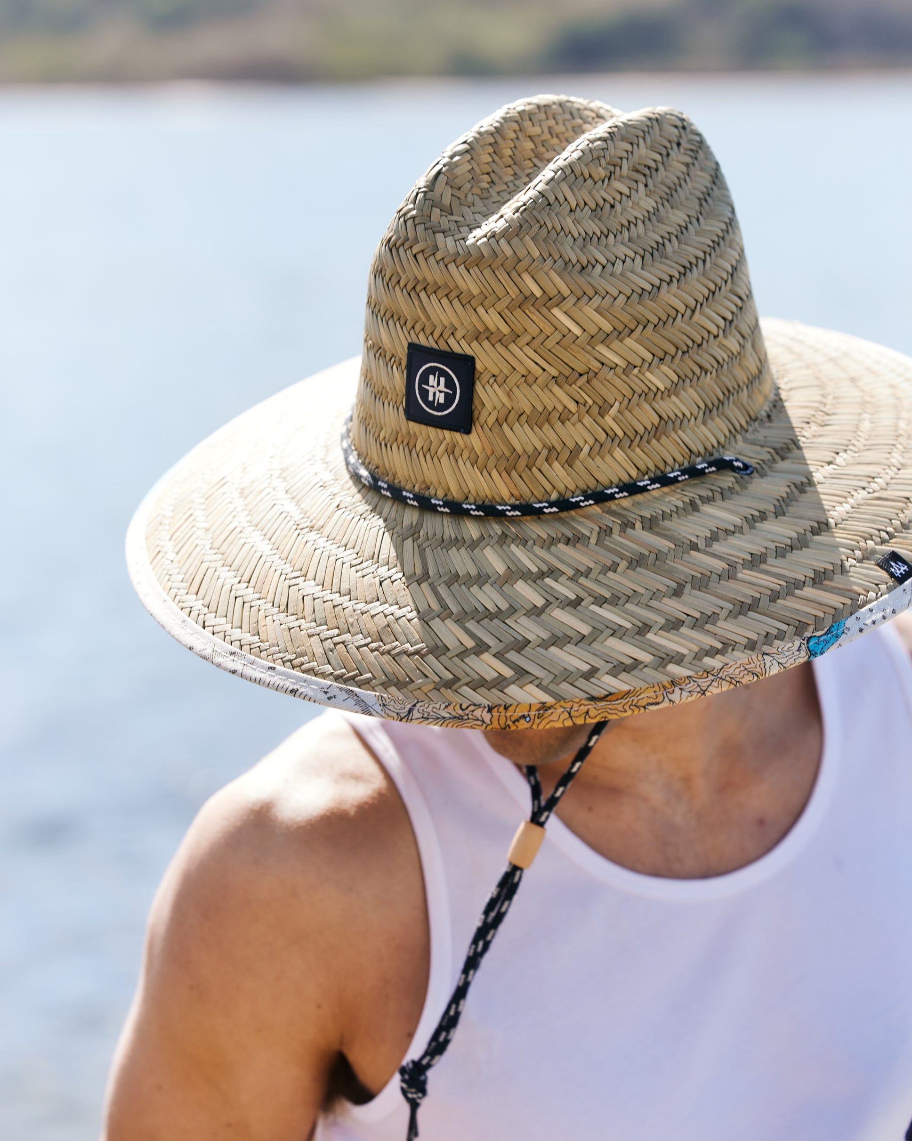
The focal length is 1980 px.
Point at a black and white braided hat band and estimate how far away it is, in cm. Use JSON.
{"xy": [534, 509], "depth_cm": 88.1}
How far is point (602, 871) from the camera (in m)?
0.97
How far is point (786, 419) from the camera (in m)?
0.95
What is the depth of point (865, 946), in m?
0.97
